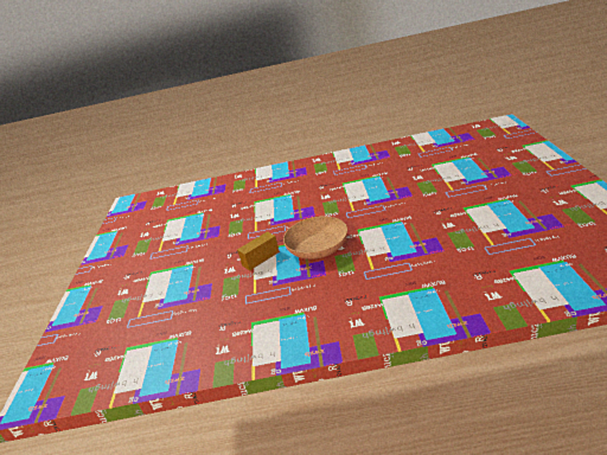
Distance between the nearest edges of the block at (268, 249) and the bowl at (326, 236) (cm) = 1.4cm
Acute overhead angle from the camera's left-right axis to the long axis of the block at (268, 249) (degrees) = 40°
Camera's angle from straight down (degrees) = 59°
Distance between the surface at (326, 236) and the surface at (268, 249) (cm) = 11.2cm
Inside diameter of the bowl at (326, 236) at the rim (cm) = 11.4cm
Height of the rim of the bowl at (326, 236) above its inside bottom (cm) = 2.6cm
